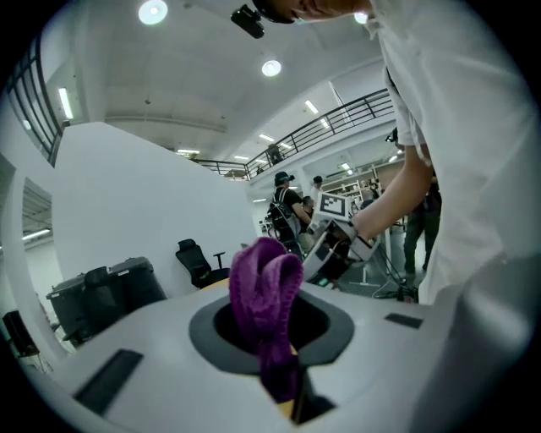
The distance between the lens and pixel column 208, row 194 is 254 centimeters.
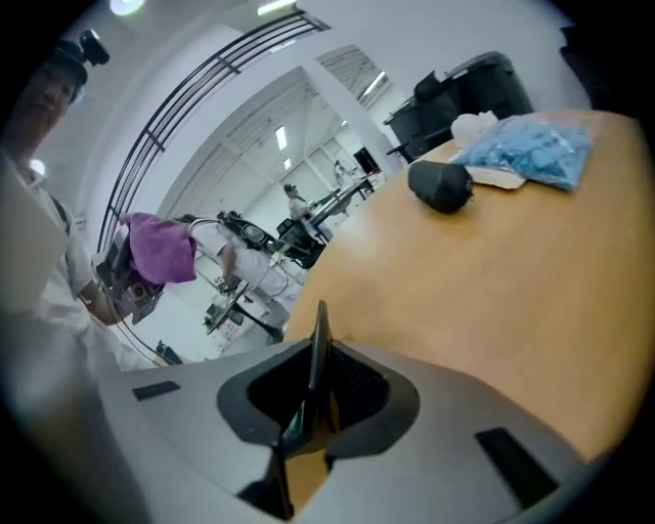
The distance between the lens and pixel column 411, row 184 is 25 centimeters.
